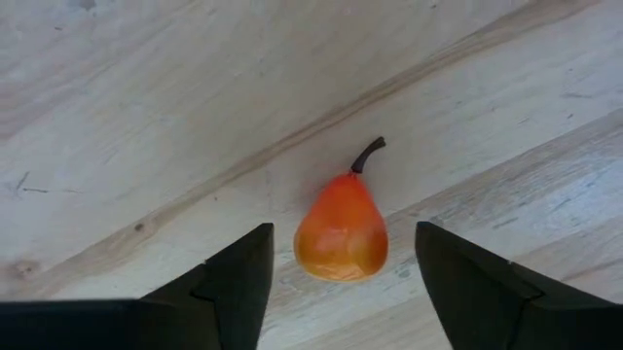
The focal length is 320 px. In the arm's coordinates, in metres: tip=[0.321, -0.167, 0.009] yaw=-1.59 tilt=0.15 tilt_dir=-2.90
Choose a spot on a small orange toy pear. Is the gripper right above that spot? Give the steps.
Small orange toy pear: pixel (341, 230)
Spot straight below the gripper: (343, 233)
Error right in the picture ≈ -0.001 m
Error up in the picture ≈ 0.008 m
Picture right, in the arm's axes = (cos(yaw), sin(yaw)) = (cos(-1.59), sin(-1.59)) = (-0.019, -1.000)
Picture up, in the arm's axes = (-sin(yaw), cos(yaw)) = (1.000, -0.019)
Move = error right × picture right + error up × picture up = -0.001 × (-0.019, -1.000) + 0.008 × (1.000, -0.019) = (0.008, 0.001) m
New position = tip + move = (0.321, -0.167) + (0.008, 0.001) = (0.329, -0.166) m
Distance to move = √(0.008² + 0.001²) = 0.008 m
Lined up (within 0.02 m)? 0.008 < 0.02, so yes
